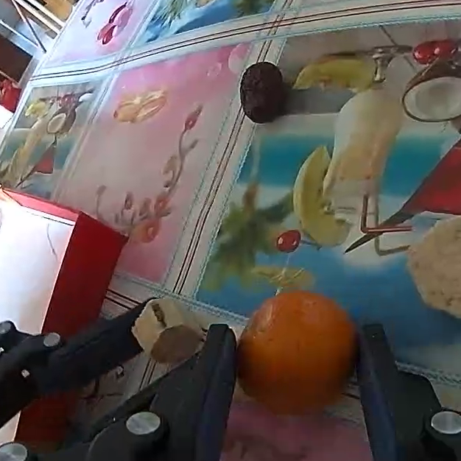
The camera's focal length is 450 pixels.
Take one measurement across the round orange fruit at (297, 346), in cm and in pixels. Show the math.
Physical span ≈ 3.4 cm
Opposite edges: (295, 415), (299, 289)
Apparent span = sqrt((299 - 295)^2 + (415 - 289)^2) = 126 px
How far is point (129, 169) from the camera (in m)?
0.234
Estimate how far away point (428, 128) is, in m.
0.148
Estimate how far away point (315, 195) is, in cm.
16.2
